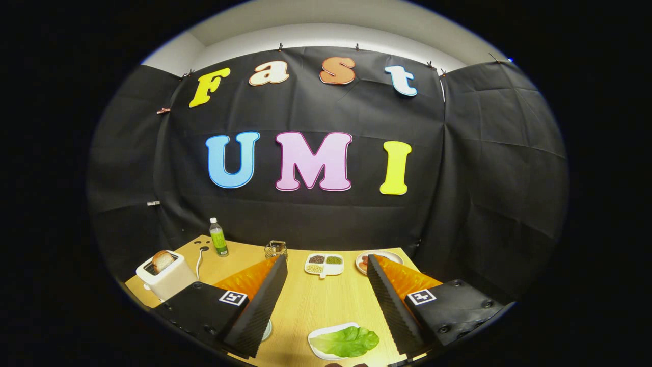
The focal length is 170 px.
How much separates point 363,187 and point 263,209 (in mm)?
511

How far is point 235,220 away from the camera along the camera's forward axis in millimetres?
778

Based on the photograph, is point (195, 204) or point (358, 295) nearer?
point (358, 295)

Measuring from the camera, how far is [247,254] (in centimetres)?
65.4

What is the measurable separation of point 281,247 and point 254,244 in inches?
13.21

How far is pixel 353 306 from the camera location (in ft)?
1.244

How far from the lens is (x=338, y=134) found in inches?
29.12

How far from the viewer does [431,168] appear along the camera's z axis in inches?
32.60

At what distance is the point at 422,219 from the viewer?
87.6 cm

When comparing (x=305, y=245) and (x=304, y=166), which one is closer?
(x=304, y=166)

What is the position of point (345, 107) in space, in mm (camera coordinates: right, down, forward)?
(73, -464, 725)

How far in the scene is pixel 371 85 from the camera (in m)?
0.710

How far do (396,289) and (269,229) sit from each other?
81.1 centimetres

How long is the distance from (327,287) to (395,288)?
0.503m

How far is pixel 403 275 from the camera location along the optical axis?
97 millimetres

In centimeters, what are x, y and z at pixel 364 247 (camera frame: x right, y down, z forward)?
(18.3, 35.5, 84.8)

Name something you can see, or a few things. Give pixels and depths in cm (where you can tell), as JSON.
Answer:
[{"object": "table", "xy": [316, 311], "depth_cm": 35.5}, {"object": "white tray", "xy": [319, 337]}]

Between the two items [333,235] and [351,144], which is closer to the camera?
[351,144]
